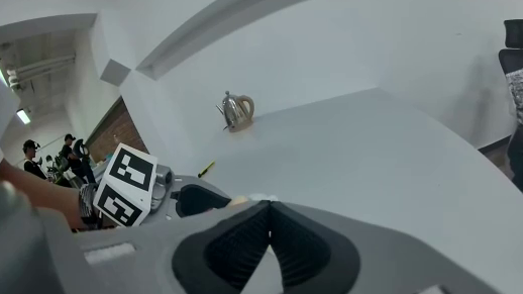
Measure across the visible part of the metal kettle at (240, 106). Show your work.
Actual size ≈ 17.7 cm
Opposite edges: (224, 115), (251, 101)
Size in the image = √((251 - 224)² + (115 - 101)²) = 30 px
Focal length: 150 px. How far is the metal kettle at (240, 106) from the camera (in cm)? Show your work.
Depth = focal length · actual size / size in the image = 150 · 17.7 / 30 = 88.5 cm
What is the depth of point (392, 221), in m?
0.17
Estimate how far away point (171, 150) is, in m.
1.19
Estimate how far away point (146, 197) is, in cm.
14.2
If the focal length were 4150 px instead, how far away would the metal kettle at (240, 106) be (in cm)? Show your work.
Depth = focal length · actual size / size in the image = 4150 · 17.7 / 30 = 2448.5 cm
